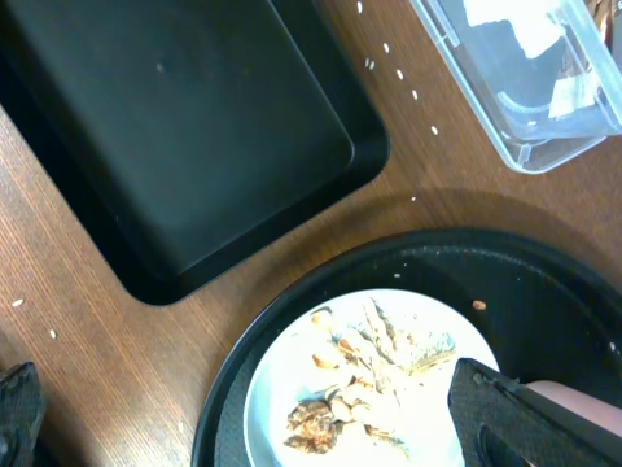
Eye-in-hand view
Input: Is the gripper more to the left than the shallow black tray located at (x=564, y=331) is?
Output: Yes
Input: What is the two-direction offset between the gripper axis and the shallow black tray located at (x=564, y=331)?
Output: 23.9 cm to the right, 13.3 cm down
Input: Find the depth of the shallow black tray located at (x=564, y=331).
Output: 31.6 cm
